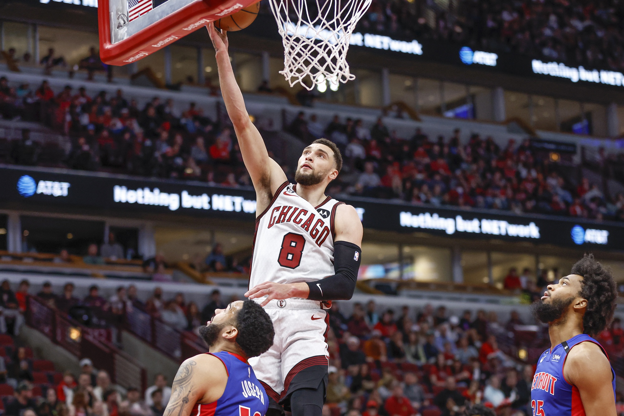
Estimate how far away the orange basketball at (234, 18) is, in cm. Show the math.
Edges: (214, 26), (259, 5)
Physical size ~ 28.8 cm
Apparent size = sqrt((259 - 214)**2 + (26 - 5)**2) = 50 px
Focal length ~ 810 px
Distance from the camera = focal length * physical size / apparent size = 810 * 28.8 / 50 = 466.6 cm
